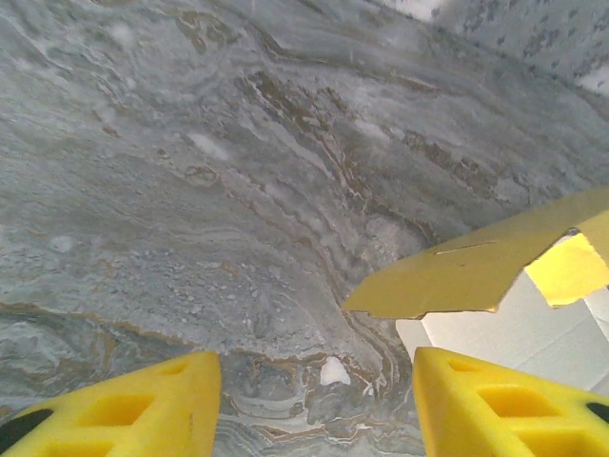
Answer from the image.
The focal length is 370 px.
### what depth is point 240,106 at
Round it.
about 0.30 m

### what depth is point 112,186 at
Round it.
about 0.23 m

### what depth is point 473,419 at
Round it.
about 0.06 m

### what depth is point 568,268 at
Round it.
about 0.17 m

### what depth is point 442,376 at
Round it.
about 0.07 m

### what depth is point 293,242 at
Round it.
about 0.27 m

